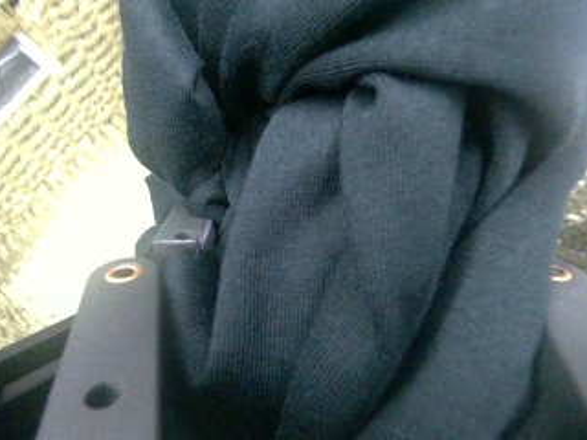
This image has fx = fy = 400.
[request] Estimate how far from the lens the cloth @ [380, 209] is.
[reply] 2.4 inches
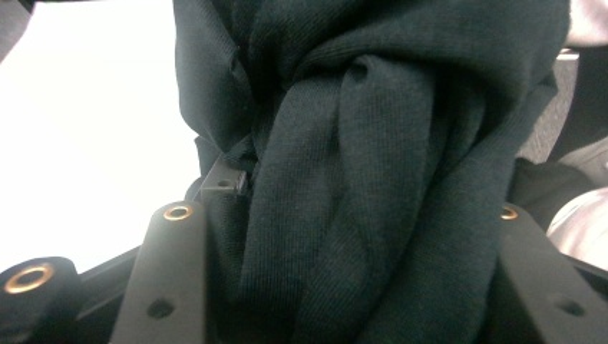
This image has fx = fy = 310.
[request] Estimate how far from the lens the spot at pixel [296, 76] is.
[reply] 3.0 inches
